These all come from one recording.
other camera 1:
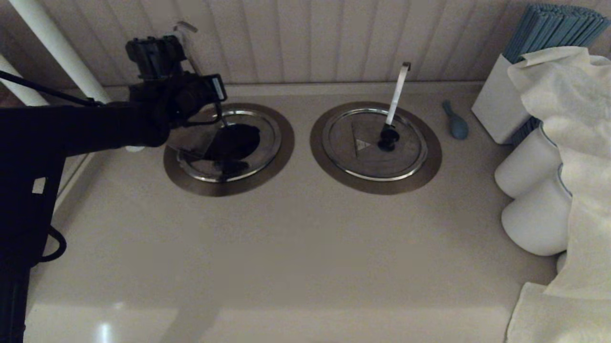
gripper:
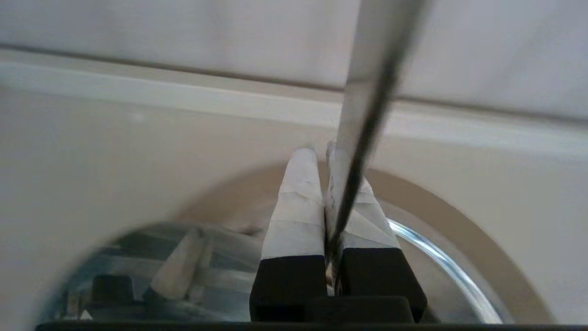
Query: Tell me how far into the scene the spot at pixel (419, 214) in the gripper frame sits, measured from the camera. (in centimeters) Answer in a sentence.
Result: From the lens, the spot at pixel (419, 214) in the gripper frame is about 21.9 centimeters away.
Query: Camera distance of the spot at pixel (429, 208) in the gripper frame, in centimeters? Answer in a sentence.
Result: From the lens, the spot at pixel (429, 208) in the gripper frame is about 22.5 centimeters away.
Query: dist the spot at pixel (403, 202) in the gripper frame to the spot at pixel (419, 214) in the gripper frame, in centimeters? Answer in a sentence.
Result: The distance of the spot at pixel (403, 202) in the gripper frame from the spot at pixel (419, 214) in the gripper frame is about 1.4 centimeters.
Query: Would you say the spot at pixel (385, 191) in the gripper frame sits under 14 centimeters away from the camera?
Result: no
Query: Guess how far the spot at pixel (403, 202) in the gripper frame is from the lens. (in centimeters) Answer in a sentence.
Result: The distance between the camera and the spot at pixel (403, 202) in the gripper frame comes out to 22.3 centimeters.
